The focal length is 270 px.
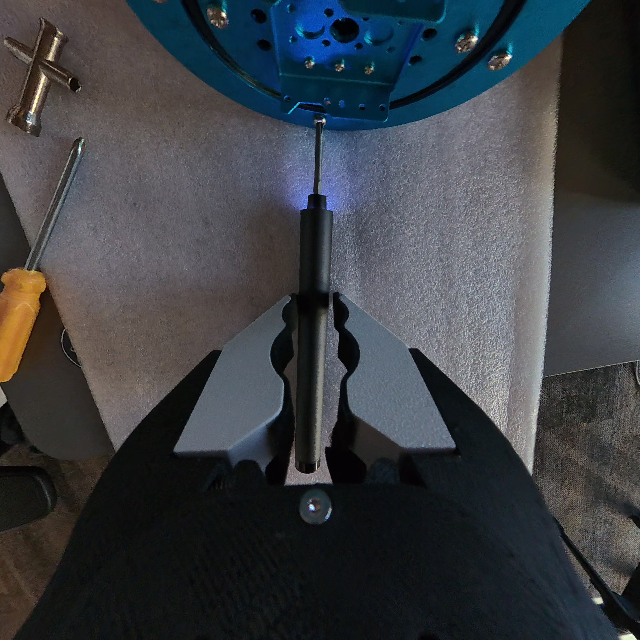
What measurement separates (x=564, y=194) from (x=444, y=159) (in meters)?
0.07

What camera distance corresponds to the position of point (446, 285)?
0.512 ft

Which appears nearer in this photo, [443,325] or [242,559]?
[242,559]

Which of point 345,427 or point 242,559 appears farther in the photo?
point 345,427

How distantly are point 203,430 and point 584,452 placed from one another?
152.4 cm

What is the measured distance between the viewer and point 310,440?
0.16m

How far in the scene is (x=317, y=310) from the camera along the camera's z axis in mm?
140

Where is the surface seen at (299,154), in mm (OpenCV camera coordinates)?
(-10, -84, 137)

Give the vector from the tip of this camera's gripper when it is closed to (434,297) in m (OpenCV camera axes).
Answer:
(0.069, 0.000, 0.005)

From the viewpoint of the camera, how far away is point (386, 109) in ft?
0.33

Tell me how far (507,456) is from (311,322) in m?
0.10

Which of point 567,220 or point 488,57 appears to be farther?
point 567,220

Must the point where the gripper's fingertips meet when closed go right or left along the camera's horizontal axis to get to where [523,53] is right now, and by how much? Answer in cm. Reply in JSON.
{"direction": "right", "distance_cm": 6.4}

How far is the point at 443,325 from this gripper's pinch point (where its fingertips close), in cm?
7.8

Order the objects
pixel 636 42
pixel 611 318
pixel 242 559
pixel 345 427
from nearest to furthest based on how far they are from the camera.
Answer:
pixel 242 559, pixel 345 427, pixel 636 42, pixel 611 318

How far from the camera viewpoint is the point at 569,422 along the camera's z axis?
1.01 m

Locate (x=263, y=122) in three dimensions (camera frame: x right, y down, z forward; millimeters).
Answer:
(-28, -98, 133)

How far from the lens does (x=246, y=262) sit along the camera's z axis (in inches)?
5.86

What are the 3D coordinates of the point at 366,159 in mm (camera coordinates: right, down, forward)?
(24, -83, 139)

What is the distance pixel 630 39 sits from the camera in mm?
132

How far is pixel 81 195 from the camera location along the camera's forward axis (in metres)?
0.14

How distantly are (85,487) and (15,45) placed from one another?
1439mm

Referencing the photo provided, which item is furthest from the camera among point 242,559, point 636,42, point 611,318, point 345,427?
point 611,318

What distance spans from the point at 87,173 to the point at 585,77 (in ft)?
0.84

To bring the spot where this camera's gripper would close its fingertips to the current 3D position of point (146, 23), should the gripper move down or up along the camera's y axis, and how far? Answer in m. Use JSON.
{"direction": "up", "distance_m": 0.075}

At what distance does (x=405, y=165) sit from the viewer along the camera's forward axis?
0.14 meters

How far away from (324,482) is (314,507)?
15.9cm
